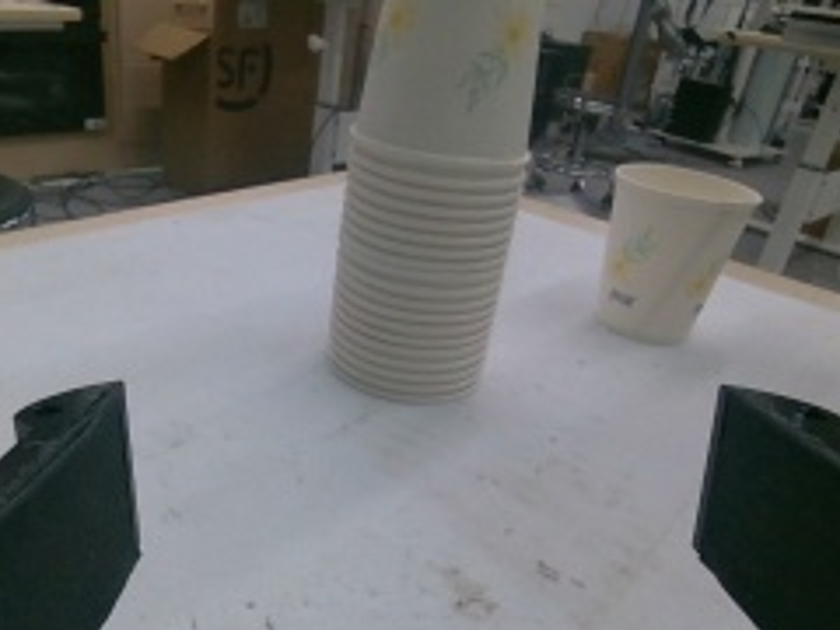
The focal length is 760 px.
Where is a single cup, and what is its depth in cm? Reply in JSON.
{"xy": [673, 250], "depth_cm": 38.1}
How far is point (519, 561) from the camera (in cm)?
24.6
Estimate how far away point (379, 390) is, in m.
0.324
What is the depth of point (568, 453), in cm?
30.7
